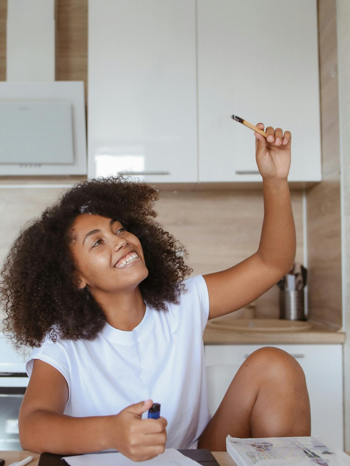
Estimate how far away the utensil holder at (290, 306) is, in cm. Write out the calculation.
Edges: (292, 289), (292, 320)
Real size ≈ 14.0 cm
Size in the image = 320 - 289 = 31 px
Focal length ≈ 540 px
Distance = focal length · real size / size in the image = 540 · 14.0 / 31 = 243.9 cm
